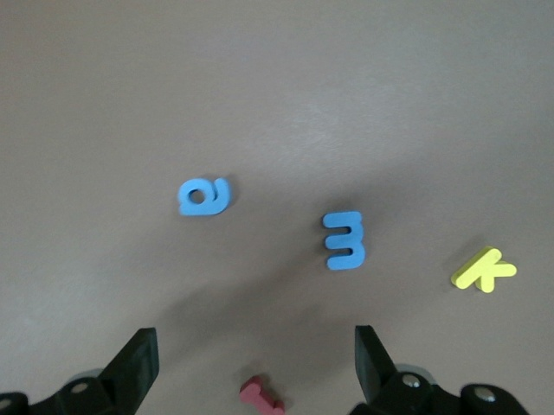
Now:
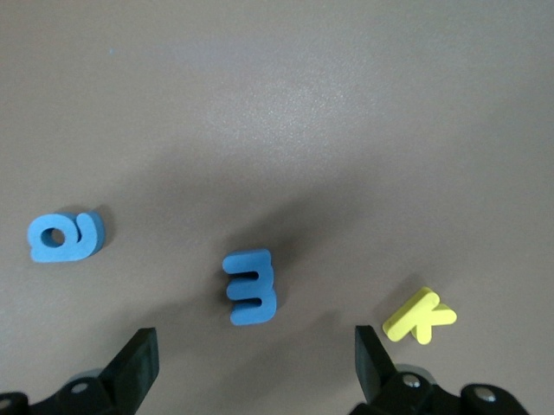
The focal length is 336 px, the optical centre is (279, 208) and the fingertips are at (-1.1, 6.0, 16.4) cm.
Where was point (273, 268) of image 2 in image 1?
[362, 225]
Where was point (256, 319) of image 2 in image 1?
[348, 265]
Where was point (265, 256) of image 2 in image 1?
[356, 216]
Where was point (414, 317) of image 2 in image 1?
[478, 269]
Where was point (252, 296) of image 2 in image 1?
[345, 246]
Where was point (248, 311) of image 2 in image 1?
[341, 258]
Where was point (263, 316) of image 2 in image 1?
[354, 263]
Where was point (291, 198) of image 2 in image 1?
[377, 170]
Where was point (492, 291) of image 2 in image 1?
[550, 252]
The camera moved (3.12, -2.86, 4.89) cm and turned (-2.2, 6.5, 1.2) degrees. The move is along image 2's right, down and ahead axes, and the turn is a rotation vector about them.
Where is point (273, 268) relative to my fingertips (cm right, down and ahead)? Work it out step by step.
Match in image 1: (362, 225)
Lens distortion: small
Corrected for the turn = (362, 225) rotated by (2.2, -6.5, -1.2) degrees = (323, 211)
Shift in y = 211 - 268 = -57 px
Pixels from centre = 211 - 208 = 3 px
Depth = (focal length * move down - pixels from centre * move ahead) / shift = (336 * (-2.86) - 3 * 4.89) / (-57) = (-960.96 - 14.67) / (-57) = -975.63 / (-57) = 17.1 cm
Right of the camera = (x - centre x) * depth / focal length = (273 - 279) * 17.1 / 336 = -0.3 cm
Down from the camera = (y - centre y) * depth / focal length = (268 - 208) * 17.1 / 336 = 3.1 cm
Offset = (right, down, depth) - fingertips = (-0.3, 3.1, 17.1) - (-1.1, 6.0, 16.4) = (0.8, -2.9, 0.7) cm
Is that point where the fingertips would close? no
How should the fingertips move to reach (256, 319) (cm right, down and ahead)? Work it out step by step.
Match in image 1: (348, 265)
Lens distortion: small
Corrected for the turn = (348, 265) rotated by (2.2, -6.5, -1.2) degrees = (310, 250)
Shift in y = 250 - 319 = -69 px
Pixels from centre = 250 - 208 = 42 px
Depth = (focal length * move down - pixels from centre * move ahead) / shift = (336 * (-2.86) - 42 * 4.89) / (-69) = (-960.96 - 205.38) / (-69) = -1166.34 / (-69) = 16.9 cm
Right of the camera = (x - centre x) * depth / focal length = (256 - 279) * 16.9 / 336 = -1.2 cm
Down from the camera = (y - centre y) * depth / focal length = (319 - 208) * 16.9 / 336 = 5.6 cm
Offset = (right, down, depth) - fingertips = (-1.2, 5.6, 16.9) - (-1.1, 6.0, 16.4) = (-0.1, -0.4, 0.5) cm
Is that point where the fingertips would close? maybe
